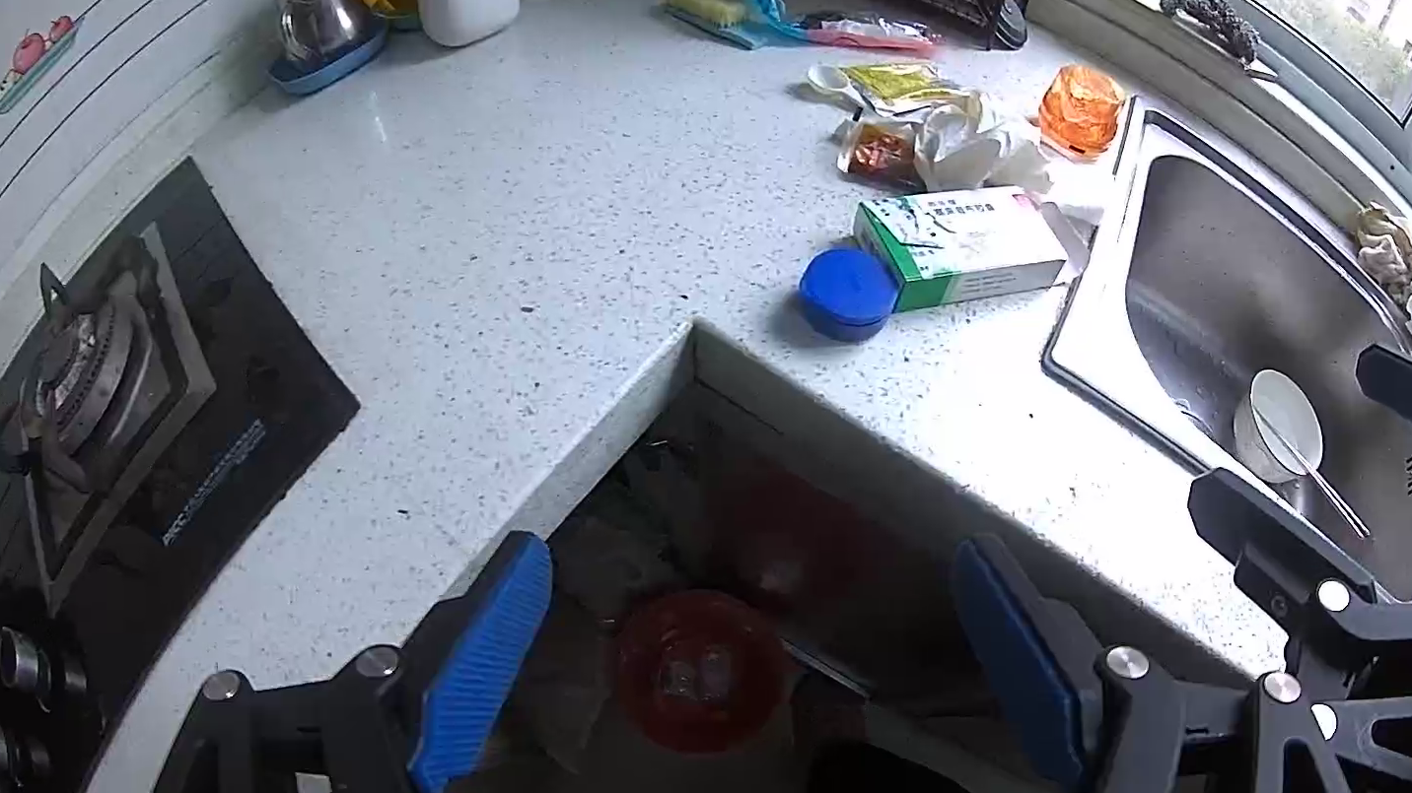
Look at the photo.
**Question:** Using the usual image convention with the origin at the top-left corner, which has a smaller row index: the orange plastic cup or the blue lid?
A: the blue lid
B: the orange plastic cup
**Answer:** B: the orange plastic cup

**Question:** Turn the picture a quarter turn clockwise: would the orange plastic cup be below or above the blue lid?
A: above
B: below
**Answer:** B: below

**Question:** Which of the orange plastic cup or the blue lid would come nearer the other if slid leftward in the camera's view?
A: the blue lid
B: the orange plastic cup
**Answer:** B: the orange plastic cup

**Question:** If you faced the camera, which of your ears, left or right, would be farther from the green-and-white box near (966, 250)?
A: left
B: right
**Answer:** B: right

